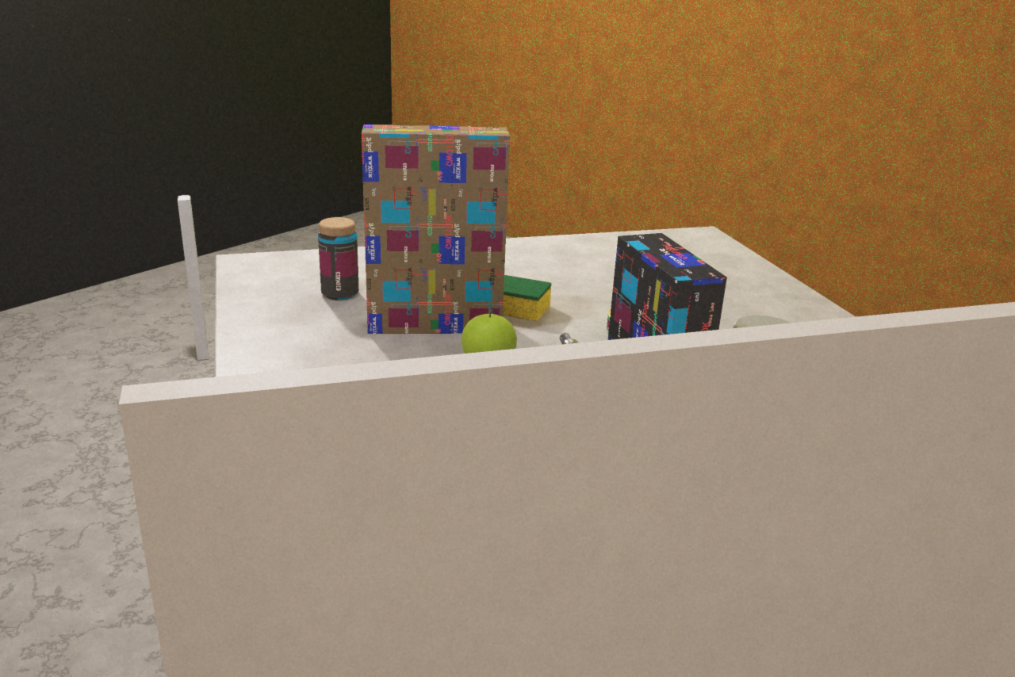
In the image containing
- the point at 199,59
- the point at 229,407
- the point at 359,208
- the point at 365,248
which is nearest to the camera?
the point at 229,407

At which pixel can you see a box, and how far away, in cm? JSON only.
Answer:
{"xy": [434, 225], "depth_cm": 124.0}

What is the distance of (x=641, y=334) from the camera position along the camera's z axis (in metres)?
1.061

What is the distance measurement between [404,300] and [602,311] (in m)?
0.332

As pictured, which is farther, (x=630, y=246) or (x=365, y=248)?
(x=365, y=248)

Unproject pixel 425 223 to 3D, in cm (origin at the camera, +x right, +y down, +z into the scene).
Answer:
(-11.6, -16.2, 123.7)

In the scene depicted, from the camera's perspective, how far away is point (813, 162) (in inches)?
122.13

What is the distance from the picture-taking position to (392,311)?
129.0 cm

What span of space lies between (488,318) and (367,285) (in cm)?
19.7

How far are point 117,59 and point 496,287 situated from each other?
2.540 metres

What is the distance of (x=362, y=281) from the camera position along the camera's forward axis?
1.491 m

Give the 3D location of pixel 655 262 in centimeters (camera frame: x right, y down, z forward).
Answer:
(17.1, -8.7, 101.2)

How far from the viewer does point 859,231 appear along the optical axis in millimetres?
3077

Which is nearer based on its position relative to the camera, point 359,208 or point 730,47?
point 730,47

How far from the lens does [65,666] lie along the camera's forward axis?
5.526 feet

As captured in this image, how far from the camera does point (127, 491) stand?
7.209 ft

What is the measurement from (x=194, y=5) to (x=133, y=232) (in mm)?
906

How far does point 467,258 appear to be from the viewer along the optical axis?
1.266 meters
